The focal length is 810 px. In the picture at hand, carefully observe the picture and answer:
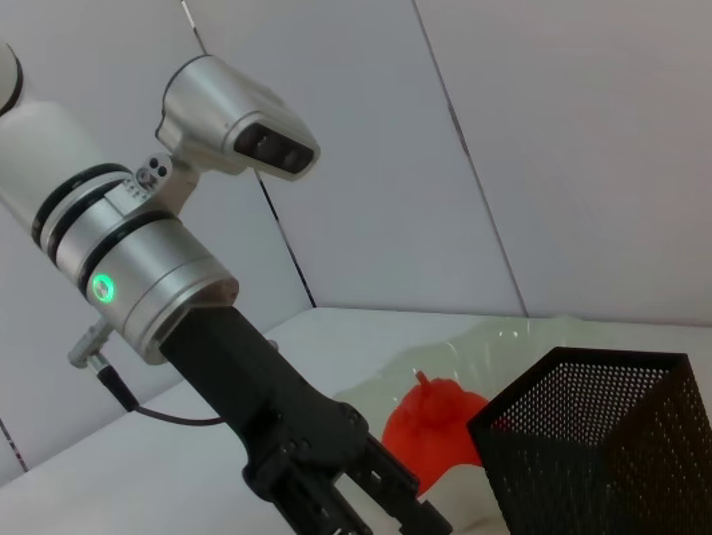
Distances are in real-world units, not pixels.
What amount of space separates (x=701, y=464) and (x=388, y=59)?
20.23 inches

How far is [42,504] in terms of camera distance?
792 millimetres

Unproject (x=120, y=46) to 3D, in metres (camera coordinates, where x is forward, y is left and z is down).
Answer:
(0.969, 0.280, -0.263)

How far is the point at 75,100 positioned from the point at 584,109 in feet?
1.98

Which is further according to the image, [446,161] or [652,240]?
[446,161]

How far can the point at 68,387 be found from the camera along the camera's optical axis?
96.0 centimetres

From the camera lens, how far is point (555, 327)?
1.968ft

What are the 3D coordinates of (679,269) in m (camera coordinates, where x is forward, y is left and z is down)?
(0.610, -0.243, 0.001)

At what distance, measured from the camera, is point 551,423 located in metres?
0.40

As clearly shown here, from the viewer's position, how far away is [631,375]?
1.216ft

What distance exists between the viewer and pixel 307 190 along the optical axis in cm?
98.1

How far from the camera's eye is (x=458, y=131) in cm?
73.2

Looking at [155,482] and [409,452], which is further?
[155,482]

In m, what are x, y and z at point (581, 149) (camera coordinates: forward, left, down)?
(0.631, -0.176, -0.092)

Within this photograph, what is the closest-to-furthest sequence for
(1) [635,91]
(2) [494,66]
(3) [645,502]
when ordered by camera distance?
(3) [645,502] < (1) [635,91] < (2) [494,66]

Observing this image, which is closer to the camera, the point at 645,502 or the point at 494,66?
the point at 645,502

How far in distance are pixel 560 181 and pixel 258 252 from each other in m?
0.51

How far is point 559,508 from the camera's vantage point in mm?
345

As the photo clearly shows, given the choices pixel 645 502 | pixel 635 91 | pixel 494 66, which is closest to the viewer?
pixel 645 502

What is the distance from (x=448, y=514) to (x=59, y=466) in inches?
22.10

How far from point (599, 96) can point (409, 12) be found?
0.666ft

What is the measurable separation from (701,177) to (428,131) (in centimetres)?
27.3

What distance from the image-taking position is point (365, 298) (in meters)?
0.99
